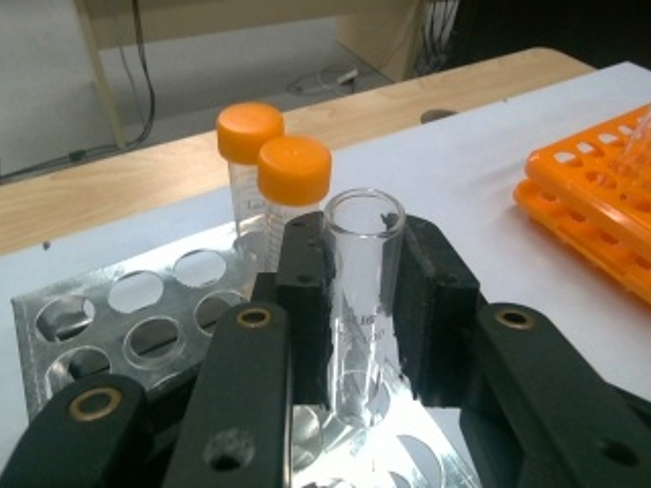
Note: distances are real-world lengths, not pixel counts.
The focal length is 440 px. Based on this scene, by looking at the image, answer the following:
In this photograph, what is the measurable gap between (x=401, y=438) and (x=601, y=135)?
0.278m

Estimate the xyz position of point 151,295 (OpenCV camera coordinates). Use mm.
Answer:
(-60, 18, 151)

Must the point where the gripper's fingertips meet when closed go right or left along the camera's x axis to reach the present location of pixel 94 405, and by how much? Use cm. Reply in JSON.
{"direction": "left", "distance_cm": 3.7}

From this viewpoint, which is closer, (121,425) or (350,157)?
(121,425)

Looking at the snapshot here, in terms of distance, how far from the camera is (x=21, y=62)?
1.912 m

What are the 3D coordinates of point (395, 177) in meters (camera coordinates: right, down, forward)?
(0.051, -0.049, 0.327)

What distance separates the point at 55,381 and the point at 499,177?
309 millimetres

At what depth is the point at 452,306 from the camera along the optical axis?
79 mm

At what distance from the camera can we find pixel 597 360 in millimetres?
230

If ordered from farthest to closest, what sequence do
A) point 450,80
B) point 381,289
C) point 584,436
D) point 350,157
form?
point 450,80 → point 350,157 → point 381,289 → point 584,436

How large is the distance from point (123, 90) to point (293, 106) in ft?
2.115

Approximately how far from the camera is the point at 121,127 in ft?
4.831

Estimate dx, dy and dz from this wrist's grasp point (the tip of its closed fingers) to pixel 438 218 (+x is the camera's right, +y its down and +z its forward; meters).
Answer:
(0.069, -0.019, 0.187)

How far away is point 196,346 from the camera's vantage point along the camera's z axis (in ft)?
0.449

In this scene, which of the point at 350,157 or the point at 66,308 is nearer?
the point at 66,308

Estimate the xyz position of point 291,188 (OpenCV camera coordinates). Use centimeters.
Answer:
(-0.9, -1.5, 11.7)

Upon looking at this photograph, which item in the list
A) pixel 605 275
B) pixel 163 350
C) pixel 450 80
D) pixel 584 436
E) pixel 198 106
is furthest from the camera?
pixel 198 106

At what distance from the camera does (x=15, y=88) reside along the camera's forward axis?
174.3cm

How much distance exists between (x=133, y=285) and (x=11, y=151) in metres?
1.658

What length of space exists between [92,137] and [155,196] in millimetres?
1434

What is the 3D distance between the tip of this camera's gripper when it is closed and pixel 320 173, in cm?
2.2

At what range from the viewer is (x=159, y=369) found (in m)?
0.125

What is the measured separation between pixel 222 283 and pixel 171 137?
152.0 cm

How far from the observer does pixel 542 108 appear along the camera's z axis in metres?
0.415

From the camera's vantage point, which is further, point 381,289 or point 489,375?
point 381,289

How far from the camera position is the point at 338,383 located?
110 millimetres

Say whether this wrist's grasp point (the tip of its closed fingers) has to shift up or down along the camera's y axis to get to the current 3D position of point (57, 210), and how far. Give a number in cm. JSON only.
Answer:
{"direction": "up", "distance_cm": 2.6}
